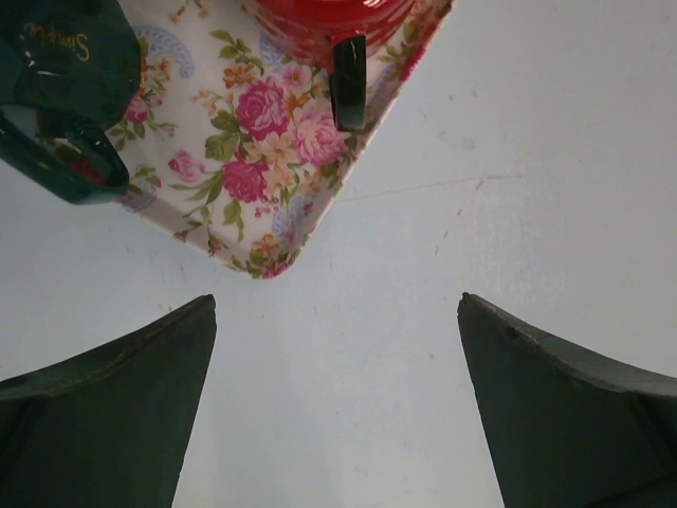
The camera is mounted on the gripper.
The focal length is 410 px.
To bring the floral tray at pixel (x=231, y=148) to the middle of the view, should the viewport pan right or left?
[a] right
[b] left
b
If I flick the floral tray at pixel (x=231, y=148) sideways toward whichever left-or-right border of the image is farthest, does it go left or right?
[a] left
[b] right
b
